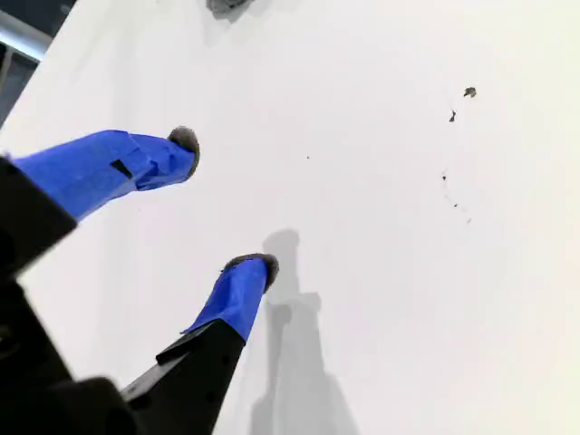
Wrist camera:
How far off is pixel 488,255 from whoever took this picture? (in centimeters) 11.4 cm.
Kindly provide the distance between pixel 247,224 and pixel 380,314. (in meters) 0.079 m.
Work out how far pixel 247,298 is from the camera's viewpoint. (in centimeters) 11.5 cm.
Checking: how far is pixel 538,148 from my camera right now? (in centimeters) 11.2 cm.
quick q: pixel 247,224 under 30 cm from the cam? Yep.
